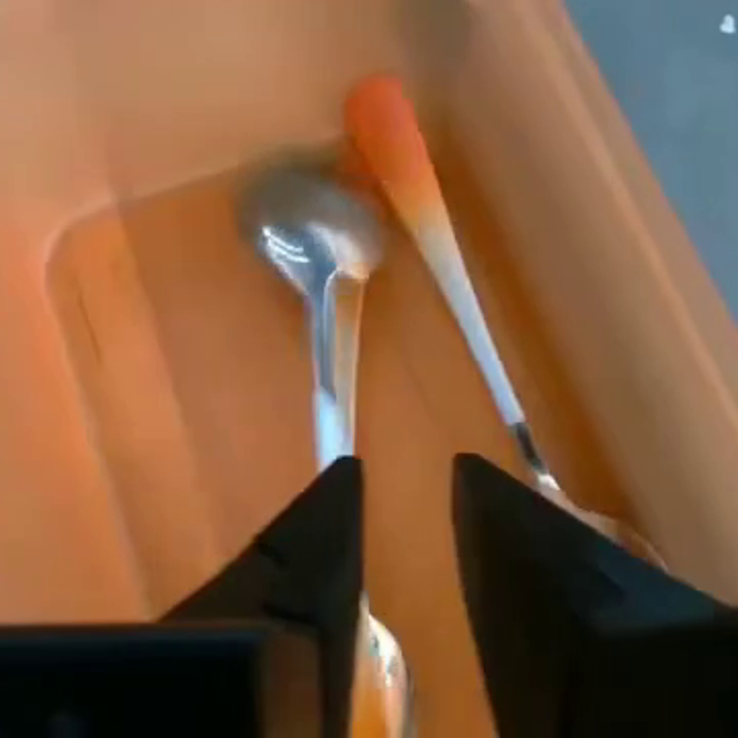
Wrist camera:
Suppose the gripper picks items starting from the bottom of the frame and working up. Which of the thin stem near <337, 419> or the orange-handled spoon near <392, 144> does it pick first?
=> The thin stem.
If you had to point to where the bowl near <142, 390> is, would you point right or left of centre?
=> Left.
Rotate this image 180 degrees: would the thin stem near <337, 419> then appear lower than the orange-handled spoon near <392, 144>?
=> No.
